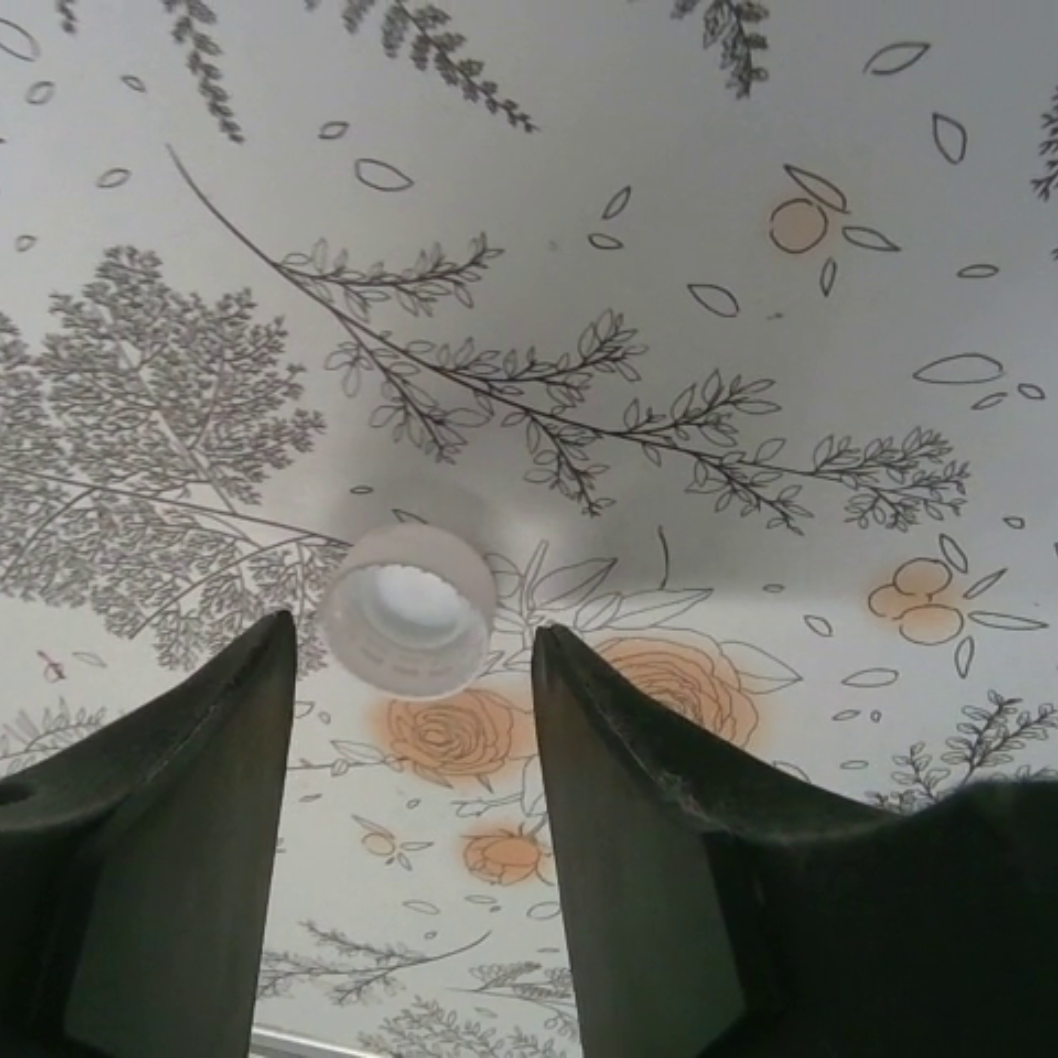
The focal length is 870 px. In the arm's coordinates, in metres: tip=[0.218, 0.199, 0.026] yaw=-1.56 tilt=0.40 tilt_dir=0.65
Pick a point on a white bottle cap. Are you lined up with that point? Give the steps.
White bottle cap: pixel (408, 613)
Spot straight below the gripper: (423, 613)
Error right in the image ≈ -0.003 m
Error up in the image ≈ -0.001 m
Image right, in the arm's axes = (cos(yaw), sin(yaw)) = (cos(-1.56), sin(-1.56)) = (0.011, -1.000)
Image up, in the arm's axes = (-sin(yaw), cos(yaw)) = (1.000, 0.011)
Move = error right * image right + error up * image up = -0.003 * (0.011, -1.000) + (-0.001) * (1.000, 0.011) = (-0.001, 0.003) m
Target = tip + move = (0.218, 0.199) + (-0.001, 0.003) = (0.217, 0.202) m
Length of the move = sqrt((-0.001)^2 + 0.003^2) = 0.003 m
Lined up (within 0.02 m)? 0.003 < 0.02, so yes
